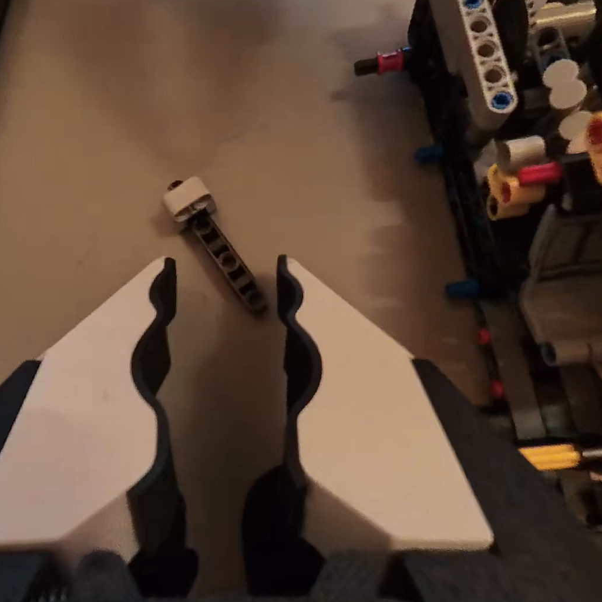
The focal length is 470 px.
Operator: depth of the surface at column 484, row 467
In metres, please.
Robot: Estimated at 0.077 metres.
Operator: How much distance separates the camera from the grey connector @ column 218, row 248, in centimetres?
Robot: Roughly 15.9 centimetres.
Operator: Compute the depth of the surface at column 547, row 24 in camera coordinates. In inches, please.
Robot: The camera is 6.4 inches from the surface at column 547, row 24.
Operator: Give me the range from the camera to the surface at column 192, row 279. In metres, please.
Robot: It's roughly 0.161 metres from the lens.
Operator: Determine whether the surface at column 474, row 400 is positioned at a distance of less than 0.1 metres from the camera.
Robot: No
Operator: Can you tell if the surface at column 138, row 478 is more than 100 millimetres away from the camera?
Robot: No
